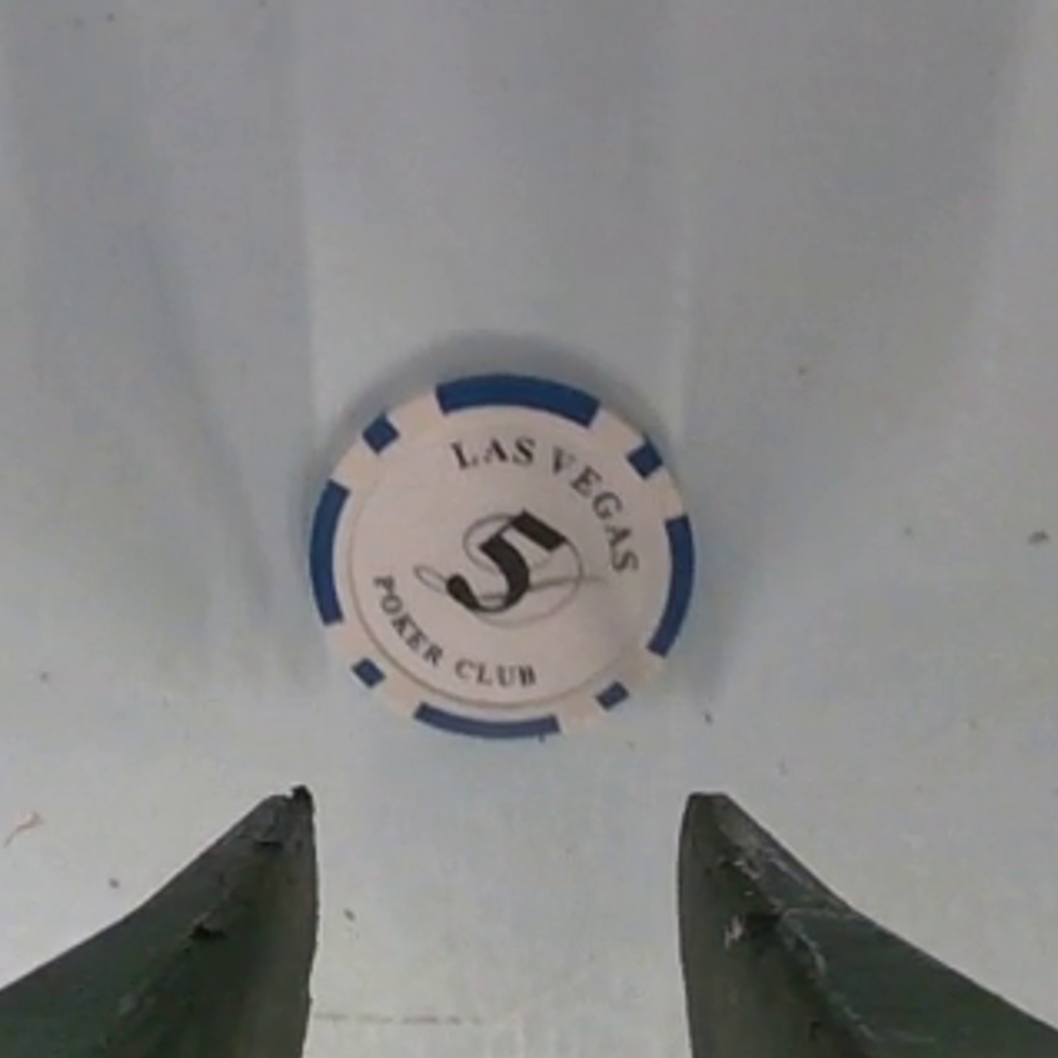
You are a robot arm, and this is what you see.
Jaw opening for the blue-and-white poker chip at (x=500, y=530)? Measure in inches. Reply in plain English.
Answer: A grasp on the blue-and-white poker chip at (x=500, y=530) requires a jaw opening of about 1.6 inches.
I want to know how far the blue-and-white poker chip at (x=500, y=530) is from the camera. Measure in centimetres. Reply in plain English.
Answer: The camera is separated from the blue-and-white poker chip at (x=500, y=530) by 15.0 centimetres.
